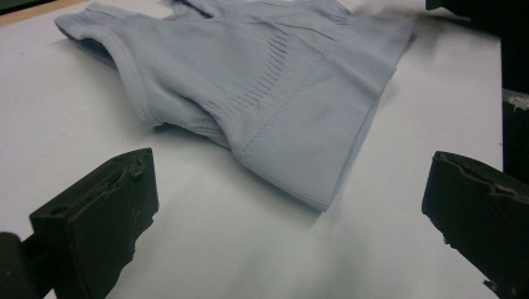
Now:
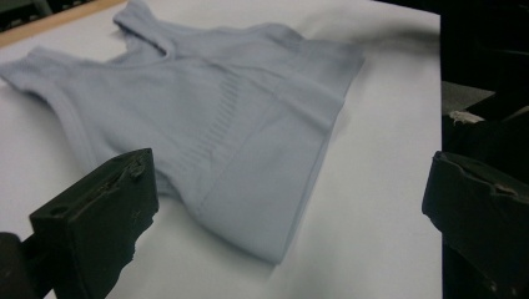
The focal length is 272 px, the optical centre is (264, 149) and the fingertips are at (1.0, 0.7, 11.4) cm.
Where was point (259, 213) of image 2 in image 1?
[305, 162]
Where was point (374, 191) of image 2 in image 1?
[426, 157]
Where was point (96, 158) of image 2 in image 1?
[146, 94]
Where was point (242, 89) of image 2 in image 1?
[291, 46]
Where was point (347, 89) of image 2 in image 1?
[398, 59]
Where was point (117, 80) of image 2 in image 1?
[169, 30]
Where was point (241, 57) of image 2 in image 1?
[291, 19]
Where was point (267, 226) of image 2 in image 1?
[313, 175]
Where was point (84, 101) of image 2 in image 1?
[137, 45]
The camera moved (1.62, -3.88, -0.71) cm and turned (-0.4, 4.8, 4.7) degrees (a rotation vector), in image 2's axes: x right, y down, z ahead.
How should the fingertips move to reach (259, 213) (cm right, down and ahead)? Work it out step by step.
Same point in image 1: (305, 162)
Lens distortion: small
Without the rotation = (305, 162) rotated by (0.4, -4.8, -4.7) degrees = (283, 158)
Shift in y = 158 - 213 = -55 px
Pixels from centre = 158 - 149 = 9 px
Depth = (focal length * move down - pixels from centre * move ahead) / shift = (272 * (-3.88) - 9 * (-0.71)) / (-55) = (-1055.36 - (-6.39)) / (-55) = -1048.97 / (-55) = 19.1 cm
Right of the camera = (x - centre x) * depth / focal length = (259 - 264) * 19.1 / 272 = -0.4 cm
Down from the camera = (y - centre y) * depth / focal length = (213 - 149) * 19.1 / 272 = 4.5 cm
From the fingertips = (right, down, depth) - fingertips = (-0.4, 4.5, 19.1) - (1.0, 0.7, 11.4) = (-1.4, 3.8, 7.7) cm
Between the fingers? no
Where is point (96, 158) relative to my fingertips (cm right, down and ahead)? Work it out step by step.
Same point in image 1: (146, 94)
Lens distortion: small
Without the rotation = (146, 94) rotated by (0.4, -4.8, -4.7) degrees = (113, 101)
Shift in y = 101 - 158 = -57 px
Pixels from centre = 101 - 149 = -48 px
Depth = (focal length * move down - pixels from centre * move ahead) / shift = (272 * (-3.88) - (-48) * (-0.71)) / (-57) = (-1055.36 - 34.08) / (-57) = -1089.44 / (-57) = 19.1 cm
Right of the camera = (x - centre x) * depth / focal length = (96 - 264) * 19.1 / 272 = -11.8 cm
Down from the camera = (y - centre y) * depth / focal length = (158 - 149) * 19.1 / 272 = 0.6 cm
From the fingertips = (right, down, depth) - fingertips = (-11.8, 0.6, 19.1) - (1.0, 0.7, 11.4) = (-12.8, -0.1, 7.7) cm
Between the fingers? no
